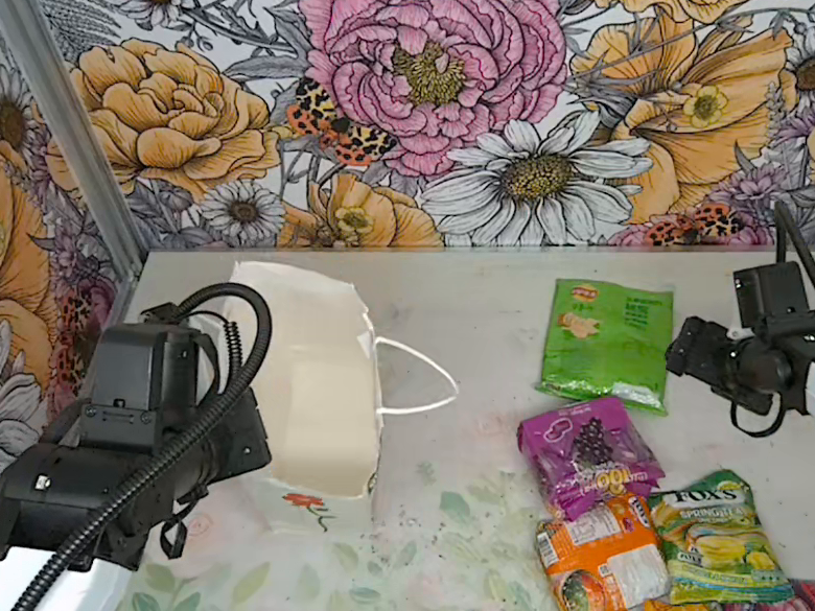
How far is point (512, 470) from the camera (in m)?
0.99
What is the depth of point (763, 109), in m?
1.08
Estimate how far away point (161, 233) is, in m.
1.24
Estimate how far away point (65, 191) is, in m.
1.08
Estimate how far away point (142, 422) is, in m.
0.50
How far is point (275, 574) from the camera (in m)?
0.90
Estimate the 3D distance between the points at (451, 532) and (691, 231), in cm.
62.6
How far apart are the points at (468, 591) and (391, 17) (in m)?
0.69
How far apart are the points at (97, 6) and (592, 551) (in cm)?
87.0
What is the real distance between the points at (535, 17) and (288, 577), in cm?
72.9
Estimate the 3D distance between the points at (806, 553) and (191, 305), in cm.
73.8
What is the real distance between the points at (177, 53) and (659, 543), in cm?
83.7
